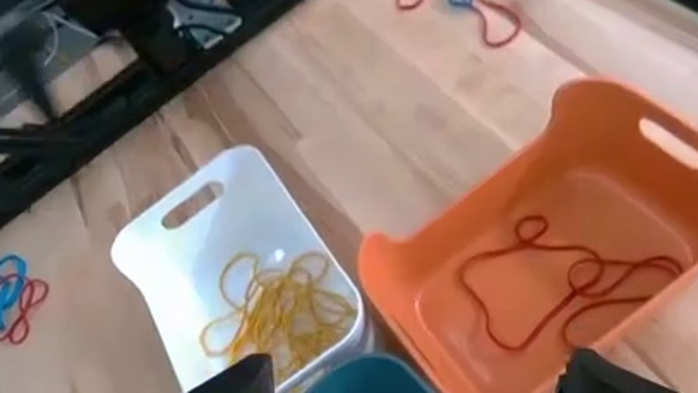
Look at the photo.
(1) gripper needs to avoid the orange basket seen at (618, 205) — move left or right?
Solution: left
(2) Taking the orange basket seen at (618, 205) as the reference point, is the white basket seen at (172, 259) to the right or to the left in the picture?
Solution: left
